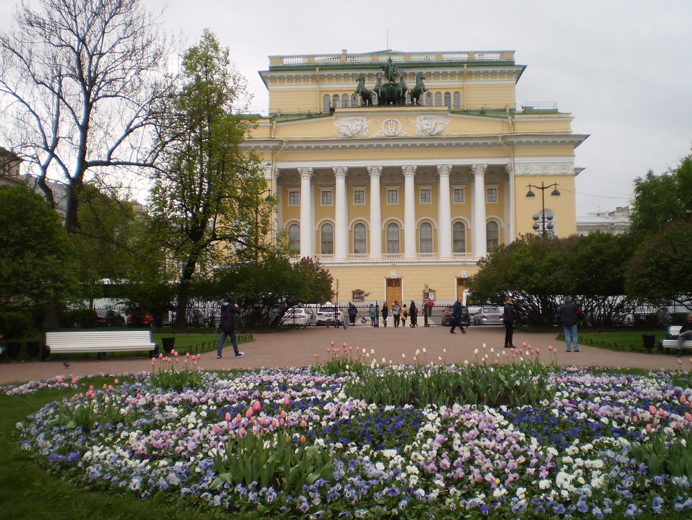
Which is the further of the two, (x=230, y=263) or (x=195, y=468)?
(x=230, y=263)

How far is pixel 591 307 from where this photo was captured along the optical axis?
29.5m

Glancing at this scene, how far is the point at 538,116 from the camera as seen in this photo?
167 ft

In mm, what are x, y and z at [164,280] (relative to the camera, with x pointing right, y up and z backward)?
(-9017, -1011, -29624)

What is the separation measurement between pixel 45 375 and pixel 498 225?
4602 centimetres

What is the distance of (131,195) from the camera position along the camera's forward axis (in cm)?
2434

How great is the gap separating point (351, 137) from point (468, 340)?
32.4 meters

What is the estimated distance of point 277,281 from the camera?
94.9ft

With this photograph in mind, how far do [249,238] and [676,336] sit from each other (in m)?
19.7

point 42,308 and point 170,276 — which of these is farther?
point 170,276

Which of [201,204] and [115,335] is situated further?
[201,204]

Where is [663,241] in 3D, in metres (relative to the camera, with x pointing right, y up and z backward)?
(11.59, 0.67, -21.51)

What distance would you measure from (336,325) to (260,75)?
3458cm

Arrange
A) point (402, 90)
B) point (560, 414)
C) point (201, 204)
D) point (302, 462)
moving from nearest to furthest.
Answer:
point (302, 462) → point (560, 414) → point (201, 204) → point (402, 90)

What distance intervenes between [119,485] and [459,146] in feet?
159

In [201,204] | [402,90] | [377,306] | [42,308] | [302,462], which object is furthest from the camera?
[402,90]

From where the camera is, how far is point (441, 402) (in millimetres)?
7836

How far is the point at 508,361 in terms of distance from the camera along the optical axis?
1339cm

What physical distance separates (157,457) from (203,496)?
1.36m

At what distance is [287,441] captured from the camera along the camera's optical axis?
5863 millimetres

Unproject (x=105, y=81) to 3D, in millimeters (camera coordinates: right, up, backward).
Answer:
(-8994, 6672, -22308)

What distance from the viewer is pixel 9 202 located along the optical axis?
16719 mm

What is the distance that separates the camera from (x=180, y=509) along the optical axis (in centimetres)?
525
